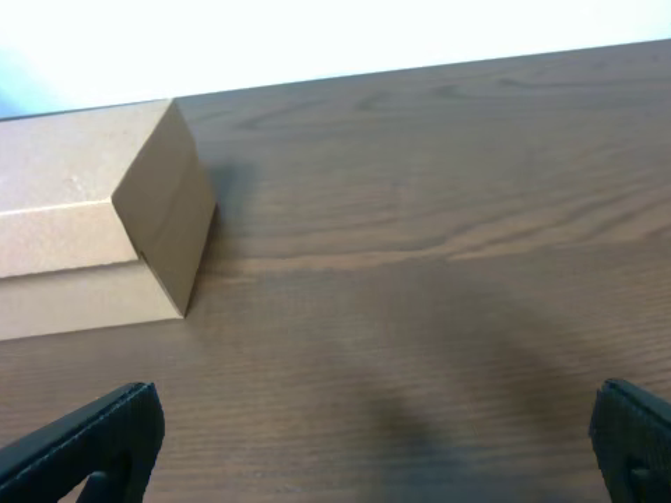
<question>Which one is closer to the lens, the point at <44, 306> or the point at <578, 23>, in this image?</question>
<answer>point at <44, 306></answer>
<question>which is deeper the point at <24, 168> or the point at <285, 457></question>
<answer>point at <24, 168></answer>
<question>Give me the depth of the point at <186, 180>. [meters] Digits only.</question>
<answer>0.352</answer>
<question>Tell me how far into the scene the point at <545, 119> sits, measured from the camera. [meters] Digits only.</question>
<answer>0.437</answer>
